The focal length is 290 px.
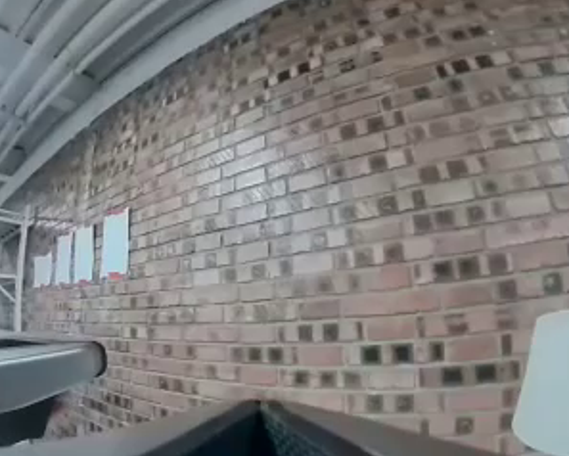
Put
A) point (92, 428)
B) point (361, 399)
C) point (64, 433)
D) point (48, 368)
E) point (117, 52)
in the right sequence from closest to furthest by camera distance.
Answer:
point (48, 368) → point (361, 399) → point (92, 428) → point (64, 433) → point (117, 52)

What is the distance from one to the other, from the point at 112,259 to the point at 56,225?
71.8 centimetres

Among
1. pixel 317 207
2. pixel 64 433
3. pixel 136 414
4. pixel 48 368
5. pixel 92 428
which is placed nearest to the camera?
pixel 48 368

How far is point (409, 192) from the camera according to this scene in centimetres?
69.3

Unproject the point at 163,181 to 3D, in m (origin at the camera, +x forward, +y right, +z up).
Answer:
(1.067, -0.468, 0.189)

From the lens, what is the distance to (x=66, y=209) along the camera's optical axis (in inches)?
55.58

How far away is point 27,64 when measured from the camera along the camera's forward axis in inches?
44.84

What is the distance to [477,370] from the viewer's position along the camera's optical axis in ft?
1.76

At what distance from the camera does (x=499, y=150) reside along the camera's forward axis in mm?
617

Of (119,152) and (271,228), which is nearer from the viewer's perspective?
(271,228)

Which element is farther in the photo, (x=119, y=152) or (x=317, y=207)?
(x=119, y=152)

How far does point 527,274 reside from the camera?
1.765 ft

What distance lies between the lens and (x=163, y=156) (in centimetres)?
110.1

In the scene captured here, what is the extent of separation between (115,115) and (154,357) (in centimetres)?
125.4

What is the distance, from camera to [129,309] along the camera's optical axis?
3.310 ft

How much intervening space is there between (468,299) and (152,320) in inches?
38.51

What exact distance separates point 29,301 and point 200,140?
5.405 ft

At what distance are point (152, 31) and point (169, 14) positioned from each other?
0.16 meters

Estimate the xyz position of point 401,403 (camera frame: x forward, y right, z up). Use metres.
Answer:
(0.585, 0.280, -0.402)

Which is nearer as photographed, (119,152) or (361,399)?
(361,399)

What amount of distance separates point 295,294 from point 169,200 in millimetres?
608

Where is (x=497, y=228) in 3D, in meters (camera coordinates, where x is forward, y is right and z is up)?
(0.588, 0.485, 0.004)

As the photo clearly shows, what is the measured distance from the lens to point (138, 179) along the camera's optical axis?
3.746 feet
